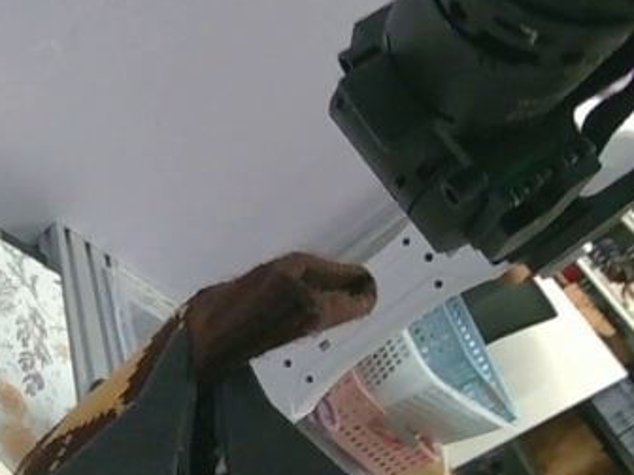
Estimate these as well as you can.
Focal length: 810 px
How much greater is the camera distance to point (x=110, y=304) than to point (x=0, y=279)? In centimeters, please. Number only. Answer: 13.0
Seen from the camera, which is farther off, point (x=344, y=334) or point (x=134, y=278)? Answer: point (x=134, y=278)
Which one is more in the foreground, point (x=508, y=193) or point (x=59, y=338)? Answer: point (x=508, y=193)
What's the z-distance of point (x=468, y=51) from the camera? In centimeters, please. Number only. Answer: 21.2
